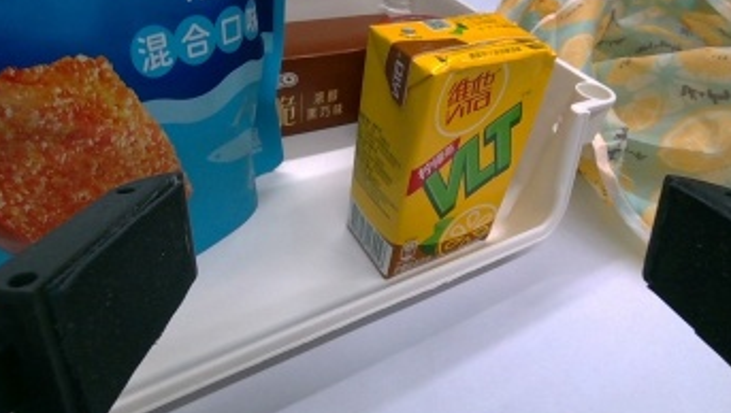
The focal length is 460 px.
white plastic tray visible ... True
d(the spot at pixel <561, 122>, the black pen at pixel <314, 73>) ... Can't see any black pen
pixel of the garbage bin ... Not in frame
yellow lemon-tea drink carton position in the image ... <448, 135>
